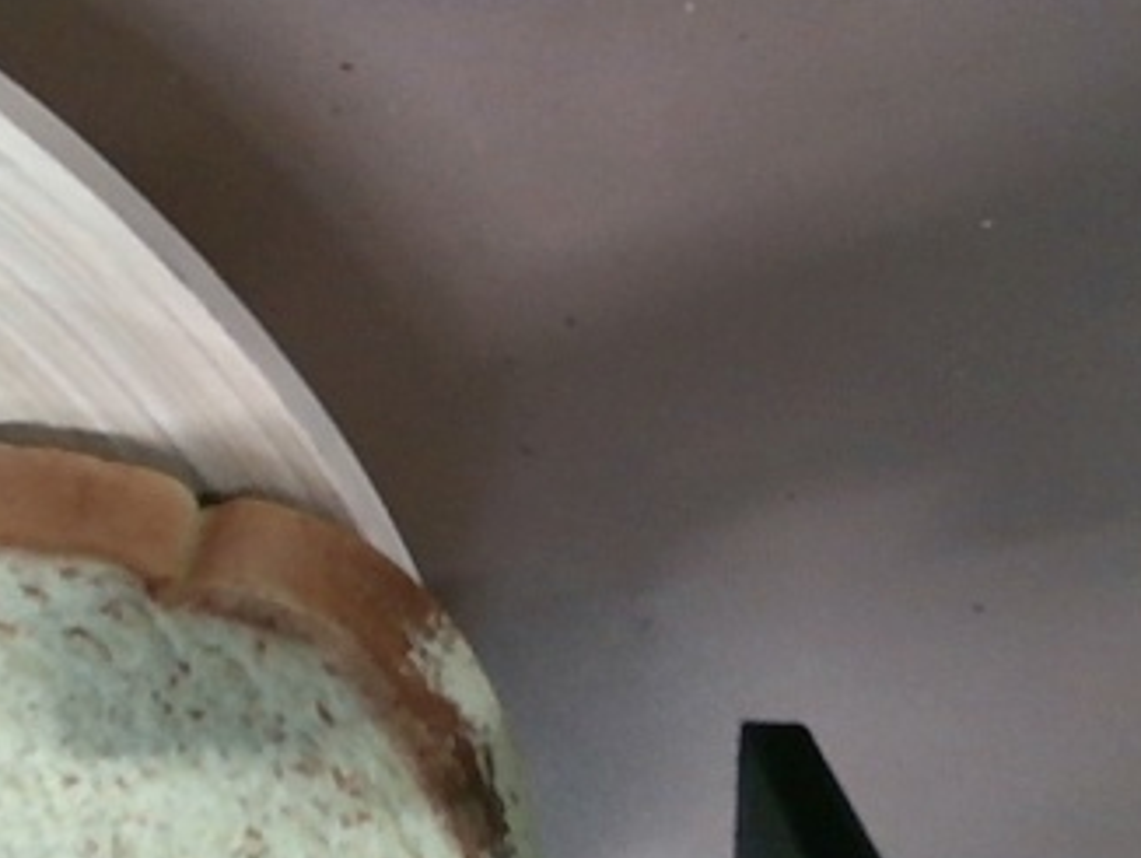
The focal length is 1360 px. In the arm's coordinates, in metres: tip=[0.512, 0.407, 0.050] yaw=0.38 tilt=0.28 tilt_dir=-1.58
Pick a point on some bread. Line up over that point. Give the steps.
Bread: pixel (239, 845)
Where the gripper would land: (350, 751)
Gap right in the image ≈ -0.012 m
Gap up in the image ≈ -0.008 m
Image right, in the arm's axes = (cos(yaw), sin(yaw)) = (cos(0.38), sin(0.38)) = (0.929, 0.371)
Image up, in the arm's axes = (-sin(yaw), cos(yaw)) = (-0.371, 0.929)
Move = gap right · image right + gap up · image up = -0.012 · (0.929, 0.371) + (-0.008) · (-0.371, 0.929) = (-0.008, -0.012) m
Target = tip + move = (0.512, 0.407) + (-0.008, -0.012) = (0.504, 0.395) m
Length of the move = √((-0.008)² + (-0.012)²) = 0.014 m
Lined up already (within 0.02 m)? 0.014 < 0.02, so yes
